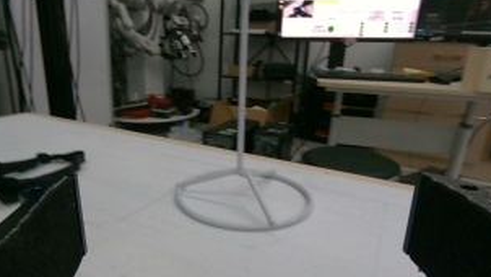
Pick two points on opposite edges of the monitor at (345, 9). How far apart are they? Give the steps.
Real size ≈ 59.6 cm
Edges: (278, 9), (418, 9)
Apparent size = 418 - 278 = 140 px
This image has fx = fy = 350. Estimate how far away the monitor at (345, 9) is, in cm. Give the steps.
Depth = focal length * real size / apparent size = 350 * 59.6 / 140 = 149.0 cm
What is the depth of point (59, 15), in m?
1.350
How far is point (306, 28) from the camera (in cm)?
164.9
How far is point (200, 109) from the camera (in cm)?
344.8
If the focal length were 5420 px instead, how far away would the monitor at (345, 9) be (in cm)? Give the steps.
Depth = focal length * real size / apparent size = 5420 * 59.6 / 140 = 2307.4 cm
